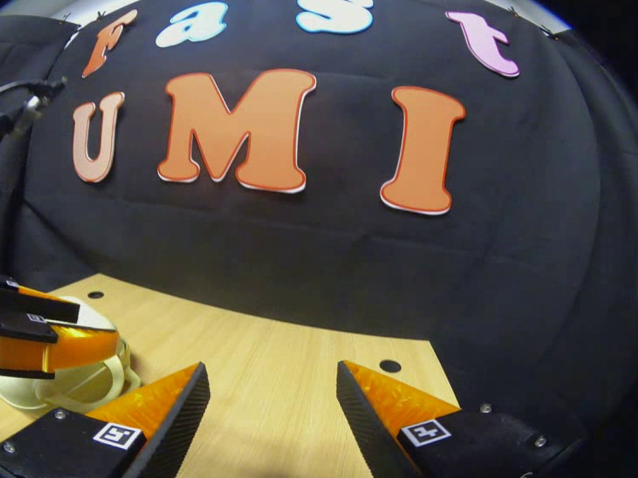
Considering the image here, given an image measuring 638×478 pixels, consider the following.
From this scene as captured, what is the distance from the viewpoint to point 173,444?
2.55 inches

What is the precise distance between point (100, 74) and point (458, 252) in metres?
1.167

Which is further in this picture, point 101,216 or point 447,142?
point 101,216

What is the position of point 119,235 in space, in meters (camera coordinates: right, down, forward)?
(-0.565, -0.019, 0.638)

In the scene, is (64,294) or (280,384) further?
(64,294)

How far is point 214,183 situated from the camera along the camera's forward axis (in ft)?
1.839

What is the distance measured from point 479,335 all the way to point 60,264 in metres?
1.416

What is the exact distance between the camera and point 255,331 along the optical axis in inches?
24.36

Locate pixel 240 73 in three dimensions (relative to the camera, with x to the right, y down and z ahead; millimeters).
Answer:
(-151, -418, 485)

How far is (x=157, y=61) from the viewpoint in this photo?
1.607 ft

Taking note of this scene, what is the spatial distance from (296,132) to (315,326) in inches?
20.38

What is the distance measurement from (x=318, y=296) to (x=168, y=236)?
1.355ft

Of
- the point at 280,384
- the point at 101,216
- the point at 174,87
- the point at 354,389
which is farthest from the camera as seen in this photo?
the point at 101,216

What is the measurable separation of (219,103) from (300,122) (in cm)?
19.0

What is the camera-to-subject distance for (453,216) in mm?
529

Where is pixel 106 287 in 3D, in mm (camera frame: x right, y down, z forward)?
(-663, 170, 663)

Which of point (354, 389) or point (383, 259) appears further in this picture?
point (383, 259)

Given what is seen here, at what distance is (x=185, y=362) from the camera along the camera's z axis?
0.451 meters

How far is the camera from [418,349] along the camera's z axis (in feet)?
2.038

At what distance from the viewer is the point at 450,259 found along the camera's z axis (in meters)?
0.560

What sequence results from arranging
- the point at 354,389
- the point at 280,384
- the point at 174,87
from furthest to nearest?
the point at 174,87, the point at 280,384, the point at 354,389

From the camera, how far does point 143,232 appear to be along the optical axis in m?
0.628

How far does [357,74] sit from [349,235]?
386 mm
